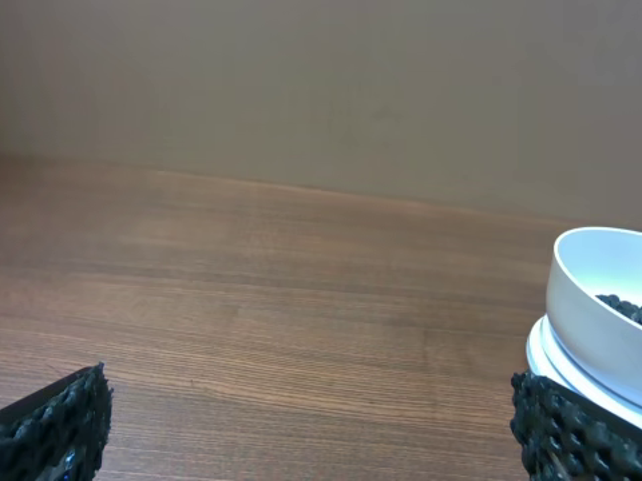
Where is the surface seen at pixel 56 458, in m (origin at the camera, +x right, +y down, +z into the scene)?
(-0.049, 0.040, 0.079)

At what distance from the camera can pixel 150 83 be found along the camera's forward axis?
1.852ft

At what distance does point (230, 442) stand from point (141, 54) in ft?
1.602

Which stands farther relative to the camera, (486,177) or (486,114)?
(486,177)

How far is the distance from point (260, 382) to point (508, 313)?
0.816 ft

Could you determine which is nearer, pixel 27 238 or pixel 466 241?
pixel 27 238

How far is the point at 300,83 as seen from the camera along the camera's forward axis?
0.554 metres

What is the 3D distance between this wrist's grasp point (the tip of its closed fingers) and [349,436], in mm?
205

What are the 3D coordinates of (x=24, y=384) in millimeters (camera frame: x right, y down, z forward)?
(-196, 95, 284)

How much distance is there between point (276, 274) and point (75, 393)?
34.3cm

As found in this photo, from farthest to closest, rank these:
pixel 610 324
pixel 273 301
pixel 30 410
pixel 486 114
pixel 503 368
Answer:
pixel 486 114, pixel 273 301, pixel 503 368, pixel 610 324, pixel 30 410

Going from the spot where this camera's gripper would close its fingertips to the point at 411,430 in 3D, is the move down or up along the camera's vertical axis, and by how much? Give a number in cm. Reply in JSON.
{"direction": "down", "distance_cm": 9.2}

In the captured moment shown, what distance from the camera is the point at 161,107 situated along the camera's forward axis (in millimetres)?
579

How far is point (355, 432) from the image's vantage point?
0.280m

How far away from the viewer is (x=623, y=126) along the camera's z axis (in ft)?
1.822

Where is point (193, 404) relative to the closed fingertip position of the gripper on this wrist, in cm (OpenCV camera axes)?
(-8.4, 7.4, 19.0)

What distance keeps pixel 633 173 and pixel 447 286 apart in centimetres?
35.9

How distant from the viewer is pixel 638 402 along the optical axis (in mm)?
264

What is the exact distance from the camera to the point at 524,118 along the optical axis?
0.558 m

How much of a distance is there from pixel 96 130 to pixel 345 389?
1.666 feet

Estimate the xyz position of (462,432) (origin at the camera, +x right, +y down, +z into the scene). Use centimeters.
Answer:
(9.5, 12.9, 29.0)

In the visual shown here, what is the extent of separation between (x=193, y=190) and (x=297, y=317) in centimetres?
28.0

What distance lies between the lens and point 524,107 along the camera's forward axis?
552 millimetres

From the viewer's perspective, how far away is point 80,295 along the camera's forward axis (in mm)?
366

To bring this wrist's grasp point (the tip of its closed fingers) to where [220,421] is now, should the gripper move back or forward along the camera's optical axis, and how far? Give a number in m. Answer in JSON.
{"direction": "forward", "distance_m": 0.182}

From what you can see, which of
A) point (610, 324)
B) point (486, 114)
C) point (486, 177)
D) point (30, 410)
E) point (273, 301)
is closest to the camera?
point (30, 410)
